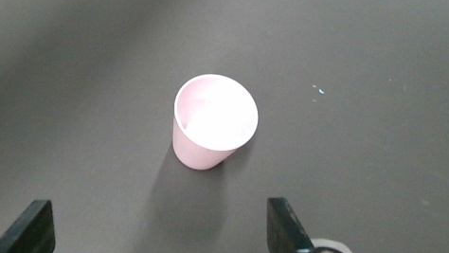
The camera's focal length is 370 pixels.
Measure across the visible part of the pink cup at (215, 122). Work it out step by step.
Real size ≈ 8.6 cm
Edge pixels: (215, 74), (215, 165)
Apparent size = 165 - 74 = 91 px
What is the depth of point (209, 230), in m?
0.352
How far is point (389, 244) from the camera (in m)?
0.375
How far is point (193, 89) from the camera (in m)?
0.349
